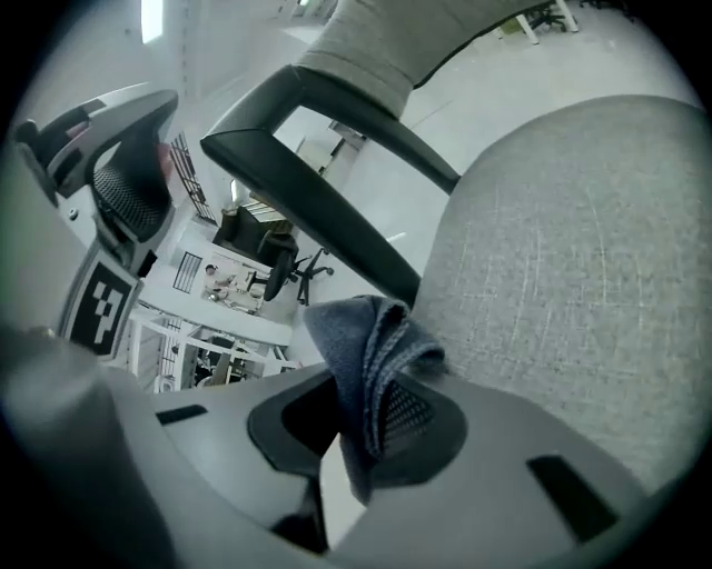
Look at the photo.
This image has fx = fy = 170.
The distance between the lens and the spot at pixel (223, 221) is 132.5 centimetres.
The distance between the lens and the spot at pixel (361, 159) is 237.2 centimetres.
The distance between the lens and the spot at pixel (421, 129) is 123.2 centimetres.
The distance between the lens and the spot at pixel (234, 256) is 329.7 centimetres.
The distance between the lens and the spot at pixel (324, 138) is 289.6 centimetres.
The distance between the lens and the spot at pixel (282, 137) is 291.8 centimetres.
